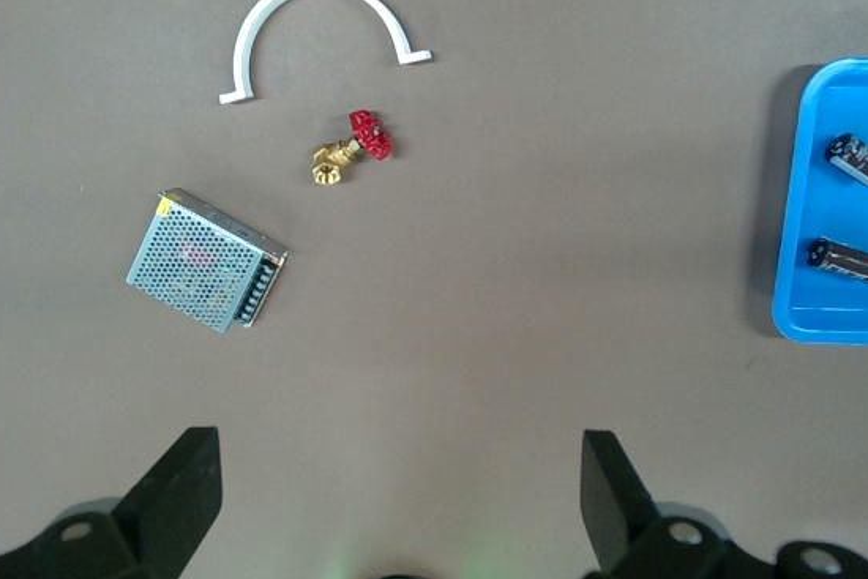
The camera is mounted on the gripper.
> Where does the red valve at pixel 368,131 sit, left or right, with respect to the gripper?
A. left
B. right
A
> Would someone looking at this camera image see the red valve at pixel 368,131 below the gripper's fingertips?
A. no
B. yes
A
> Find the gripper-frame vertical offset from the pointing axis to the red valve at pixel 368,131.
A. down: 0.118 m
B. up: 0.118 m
B
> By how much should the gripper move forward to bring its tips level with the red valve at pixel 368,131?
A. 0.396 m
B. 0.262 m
A
